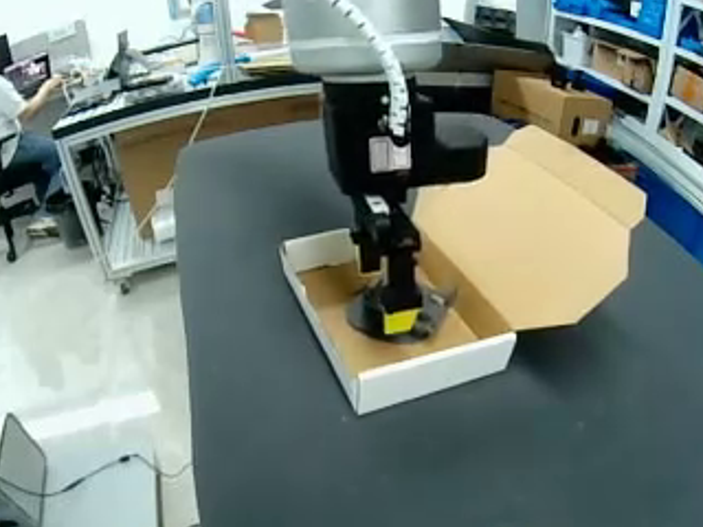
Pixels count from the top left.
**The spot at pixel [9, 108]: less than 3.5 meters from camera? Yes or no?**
yes

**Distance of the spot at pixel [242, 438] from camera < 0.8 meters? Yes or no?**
yes

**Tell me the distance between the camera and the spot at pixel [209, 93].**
Its depth is about 1.429 meters.

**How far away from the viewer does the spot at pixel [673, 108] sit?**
It's about 2.429 meters away.

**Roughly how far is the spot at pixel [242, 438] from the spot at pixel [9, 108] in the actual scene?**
I get 2.568 meters.

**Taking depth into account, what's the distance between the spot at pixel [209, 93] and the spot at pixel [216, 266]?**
1.134 meters

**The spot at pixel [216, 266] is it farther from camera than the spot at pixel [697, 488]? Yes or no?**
yes

